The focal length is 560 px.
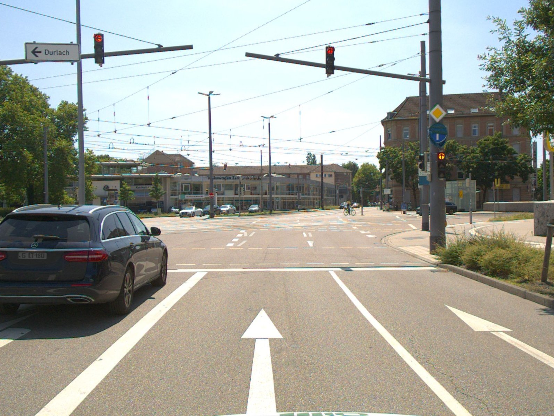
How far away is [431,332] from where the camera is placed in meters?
6.90

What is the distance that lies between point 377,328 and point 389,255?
11.3 metres

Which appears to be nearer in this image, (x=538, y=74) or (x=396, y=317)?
(x=396, y=317)

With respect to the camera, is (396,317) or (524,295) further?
(524,295)

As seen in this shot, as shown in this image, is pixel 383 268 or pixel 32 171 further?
pixel 32 171

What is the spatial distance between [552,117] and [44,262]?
8.03 meters

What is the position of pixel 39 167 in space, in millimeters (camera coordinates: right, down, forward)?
(-33560, -5413, 80226)

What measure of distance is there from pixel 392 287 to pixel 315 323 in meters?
3.66

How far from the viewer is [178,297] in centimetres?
964

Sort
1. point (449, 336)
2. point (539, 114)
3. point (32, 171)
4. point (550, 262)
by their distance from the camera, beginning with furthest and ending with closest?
point (32, 171) > point (550, 262) > point (539, 114) > point (449, 336)

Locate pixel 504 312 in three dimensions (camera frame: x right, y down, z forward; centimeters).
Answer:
(337, 147, 817)

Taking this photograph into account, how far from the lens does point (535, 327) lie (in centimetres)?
721

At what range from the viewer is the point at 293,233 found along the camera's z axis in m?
30.2

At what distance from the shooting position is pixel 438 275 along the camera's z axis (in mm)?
12901

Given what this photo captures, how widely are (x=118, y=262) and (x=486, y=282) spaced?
761 cm

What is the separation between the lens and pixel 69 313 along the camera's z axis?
8107mm

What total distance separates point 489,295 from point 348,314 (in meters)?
3.23

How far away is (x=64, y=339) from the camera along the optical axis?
21.8 feet

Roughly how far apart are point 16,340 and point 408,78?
14448 mm

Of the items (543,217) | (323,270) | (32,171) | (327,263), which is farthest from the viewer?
(32,171)

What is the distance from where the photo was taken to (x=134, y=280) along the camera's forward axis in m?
8.30

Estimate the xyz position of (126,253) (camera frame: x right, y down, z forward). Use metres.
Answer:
(-2.08, 0.60, 7.82)

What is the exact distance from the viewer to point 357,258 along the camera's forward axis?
16901 mm
